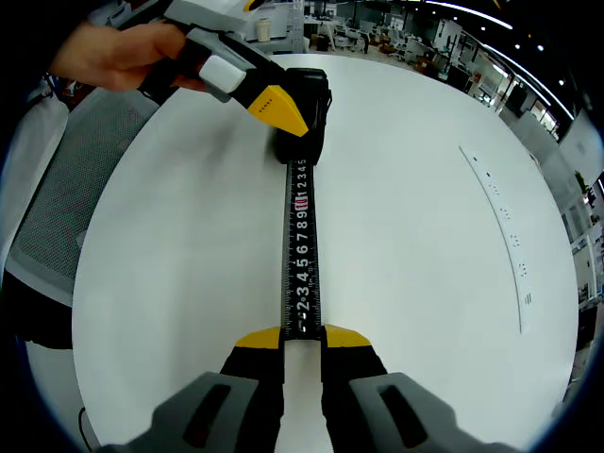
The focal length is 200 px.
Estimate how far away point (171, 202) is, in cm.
17.1
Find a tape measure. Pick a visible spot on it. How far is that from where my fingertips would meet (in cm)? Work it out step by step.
Where the fingertips would meet: pixel (311, 325), depth ~ 12.5 cm
Tape measure: pixel (300, 325), depth ~ 11.3 cm
Ahead = object depth - fingertip depth = 11.3 - 12.5 = -1.2 cm
Right of the fingertips ~ -0.7 cm
Down from the fingertips ~ -0.6 cm
Straight-line distance = sqrt(ahead**2 + right**2 + down**2) = sqrt((-1.2)**2 + (-0.7)**2 + (-0.6)**2) = 1.5 cm
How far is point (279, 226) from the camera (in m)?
0.162
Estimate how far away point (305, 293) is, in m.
0.122
